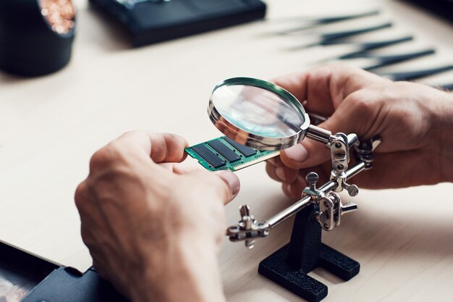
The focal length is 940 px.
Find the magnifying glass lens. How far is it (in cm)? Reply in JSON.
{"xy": [257, 111], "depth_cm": 58.6}
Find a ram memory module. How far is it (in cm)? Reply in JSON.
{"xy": [227, 154], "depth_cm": 60.4}
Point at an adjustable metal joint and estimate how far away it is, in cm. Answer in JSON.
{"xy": [326, 204], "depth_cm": 58.3}
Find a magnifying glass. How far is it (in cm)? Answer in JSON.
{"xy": [261, 115], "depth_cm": 58.4}
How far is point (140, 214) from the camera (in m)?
0.52
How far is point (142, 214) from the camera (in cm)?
52.0
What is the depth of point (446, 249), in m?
0.64
